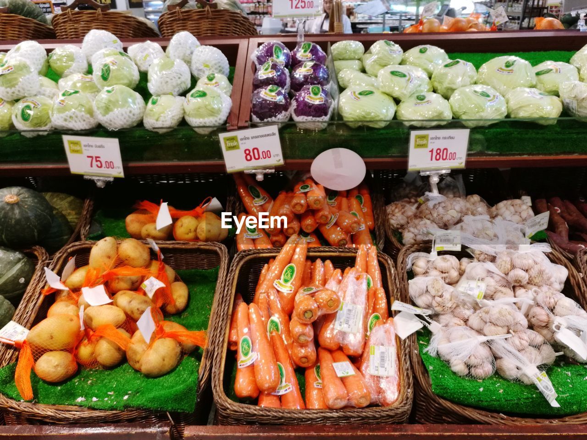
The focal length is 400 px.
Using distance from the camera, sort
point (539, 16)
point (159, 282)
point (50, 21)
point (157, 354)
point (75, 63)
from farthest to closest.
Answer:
point (539, 16)
point (50, 21)
point (75, 63)
point (159, 282)
point (157, 354)

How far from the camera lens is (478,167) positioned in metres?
1.42

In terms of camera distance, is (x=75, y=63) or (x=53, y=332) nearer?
(x=53, y=332)

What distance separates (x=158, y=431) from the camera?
1061 millimetres

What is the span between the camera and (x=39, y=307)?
1442mm

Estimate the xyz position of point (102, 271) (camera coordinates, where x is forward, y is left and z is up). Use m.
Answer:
(1.51, 0.71, -0.19)

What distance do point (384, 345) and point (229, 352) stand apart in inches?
20.4

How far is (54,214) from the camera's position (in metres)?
1.78

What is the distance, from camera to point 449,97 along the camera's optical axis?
1628 millimetres

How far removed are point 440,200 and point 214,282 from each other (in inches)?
41.4

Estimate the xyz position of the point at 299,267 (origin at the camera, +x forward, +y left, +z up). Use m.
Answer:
(1.51, -0.02, -0.18)

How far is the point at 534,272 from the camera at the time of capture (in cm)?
144

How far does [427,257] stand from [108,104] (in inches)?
50.5

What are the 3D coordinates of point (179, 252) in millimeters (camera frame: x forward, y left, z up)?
(1684, 472, -134)

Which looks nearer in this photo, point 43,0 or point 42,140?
point 42,140

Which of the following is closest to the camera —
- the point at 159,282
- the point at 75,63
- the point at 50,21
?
the point at 159,282

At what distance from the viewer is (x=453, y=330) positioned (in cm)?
131

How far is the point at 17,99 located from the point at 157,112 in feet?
2.03

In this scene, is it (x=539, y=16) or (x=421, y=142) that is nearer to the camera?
(x=421, y=142)

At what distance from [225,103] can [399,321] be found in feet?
3.12

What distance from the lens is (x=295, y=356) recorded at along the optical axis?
1287 mm

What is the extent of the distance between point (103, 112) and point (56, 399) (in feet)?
3.04

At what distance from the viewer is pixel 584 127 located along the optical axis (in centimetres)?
134
